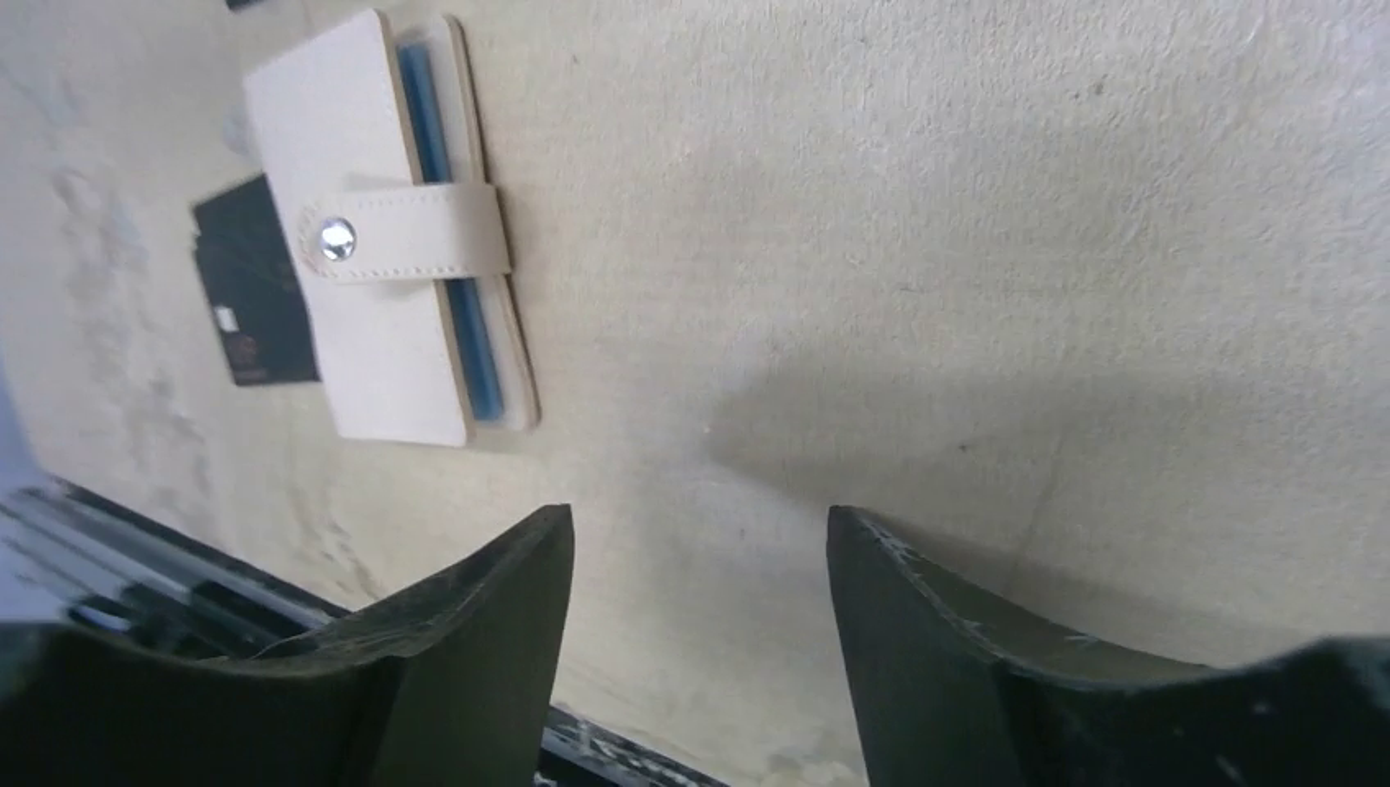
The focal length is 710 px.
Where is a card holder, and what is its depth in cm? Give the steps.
Position in the image: (392, 236)
Edges: (292, 254), (499, 209)
Span in the image = √((499 − 292)² + (254 − 209)²) = 212 px
Actual span ≈ 5.0 cm
Distance = focal length × actual span / span in the image = 710 × 5.0 / 212 = 16.7 cm
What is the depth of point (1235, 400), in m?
0.11
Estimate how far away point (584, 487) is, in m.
0.19
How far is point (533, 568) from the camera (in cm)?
11.2
